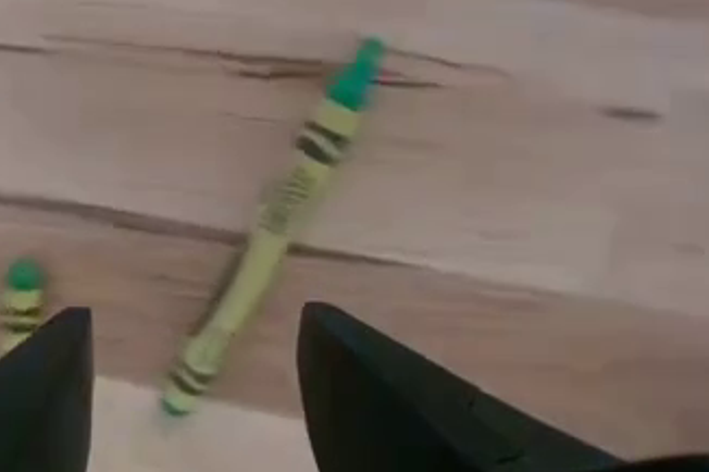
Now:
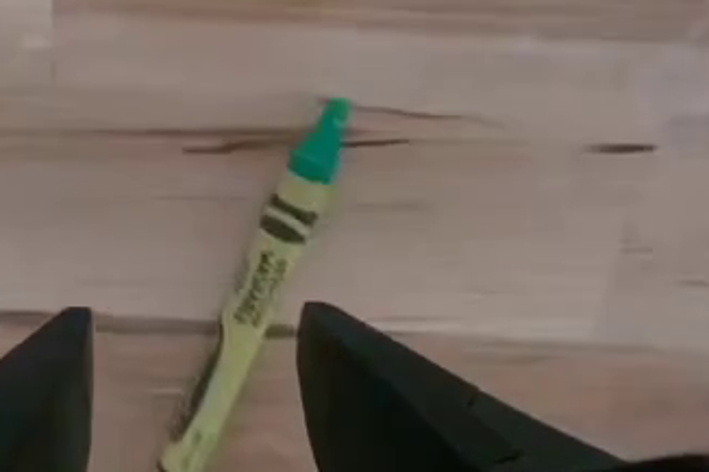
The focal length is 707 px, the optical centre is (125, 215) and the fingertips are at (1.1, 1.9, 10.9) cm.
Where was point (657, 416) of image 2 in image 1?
[633, 374]
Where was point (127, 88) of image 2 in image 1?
[194, 11]
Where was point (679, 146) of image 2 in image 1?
[680, 118]
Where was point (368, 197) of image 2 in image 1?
[392, 133]
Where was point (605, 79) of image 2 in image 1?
[618, 46]
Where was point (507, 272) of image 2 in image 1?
[511, 219]
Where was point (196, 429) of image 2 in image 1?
[215, 325]
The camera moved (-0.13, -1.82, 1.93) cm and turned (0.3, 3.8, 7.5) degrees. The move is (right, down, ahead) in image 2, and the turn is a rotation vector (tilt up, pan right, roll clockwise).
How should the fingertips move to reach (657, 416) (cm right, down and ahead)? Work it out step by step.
In image 1: (633, 374)
Lens distortion: small
Without the rotation = (633, 374) rotated by (-0.3, -3.8, -7.5) degrees = (581, 309)
Disparity in y = 309 - 416 = -107 px
Pixels from centre = 309 - 215 = 94 px
Depth = (focal length * move down - pixels from centre * move ahead) / disparity = (707 * (-1.82) - 94 * 1.93) / (-107) = (-1286.74 - 181.42) / (-107) = -1468.16 / (-107) = 13.7 cm
Right of the camera ≈ 10.5 cm
Down from the camera ≈ 3.9 cm
From the fingertips = (right, down, depth) - fingertips = (10.5, 3.9, 13.7) - (1.1, 1.9, 10.9) = (9.4, 2.0, 2.8) cm
Would the fingertips close on that exact spot? no
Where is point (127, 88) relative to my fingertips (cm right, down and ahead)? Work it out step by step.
In image 1: (194, 11)
Lens distortion: small
Without the rotation = (194, 11) rotated by (-0.3, -3.8, -7.5) degrees = (120, 11)
Disparity in y = 11 - 88 = -77 px
Pixels from centre = 11 - 215 = -204 px
Depth = (focal length * move down - pixels from centre * move ahead) / disparity = (707 * (-1.82) - (-204) * 1.93) / (-77) = (-1286.74 - (-393.72)) / (-77) = -893.02 / (-77) = 11.6 cm
Right of the camera = (x - centre x) * depth / focal length = (127 - 125) * 11.6 / 707 = 0.0 cm
Down from the camera = (y - centre y) * depth / focal length = (88 - 215) * 11.6 / 707 = -2.1 cm
From the fingertips = (right, down, depth) - fingertips = (0.0, -2.1, 11.6) - (1.1, 1.9, 10.9) = (-1.1, -4.0, 0.7) cm
Would the fingertips close on that exact spot? no
